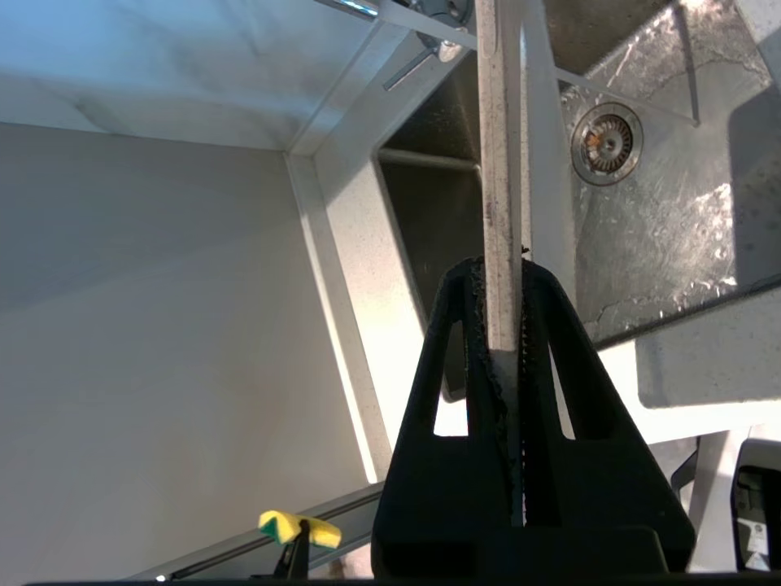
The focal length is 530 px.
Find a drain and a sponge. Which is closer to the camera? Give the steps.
Drain: pixel (608, 133), depth ≈ 74.4 cm
Sponge: pixel (278, 523), depth ≈ 58.5 cm
Depths: 58.5 < 74.4
Closer to the camera: sponge
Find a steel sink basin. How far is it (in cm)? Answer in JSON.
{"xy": [716, 225], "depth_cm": 64.3}
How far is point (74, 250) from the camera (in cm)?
66.3
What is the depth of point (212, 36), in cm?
63.1
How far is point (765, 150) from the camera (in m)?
0.60
